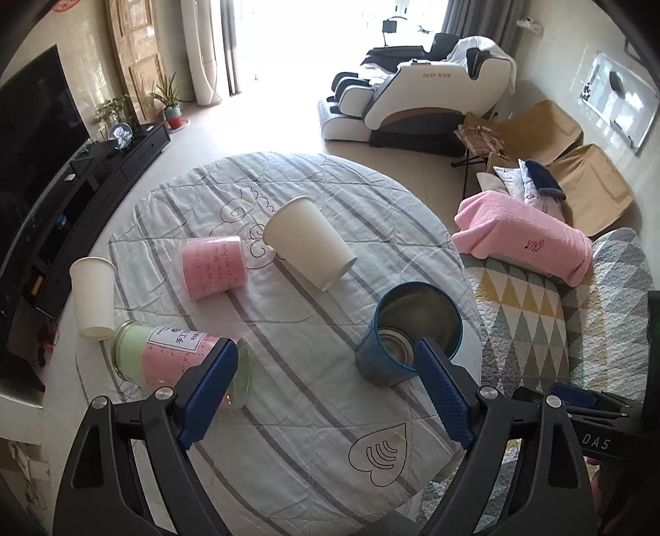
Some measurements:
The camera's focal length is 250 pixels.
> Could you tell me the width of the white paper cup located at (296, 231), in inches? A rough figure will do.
About 2 in.
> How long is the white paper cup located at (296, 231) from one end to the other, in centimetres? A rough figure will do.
About 9 cm.
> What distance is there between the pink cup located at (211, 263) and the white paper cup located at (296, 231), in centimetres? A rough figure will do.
About 9 cm.
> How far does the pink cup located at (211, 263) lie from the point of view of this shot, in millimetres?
About 236 mm.
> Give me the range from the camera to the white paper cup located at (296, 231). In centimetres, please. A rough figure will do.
About 25 cm.
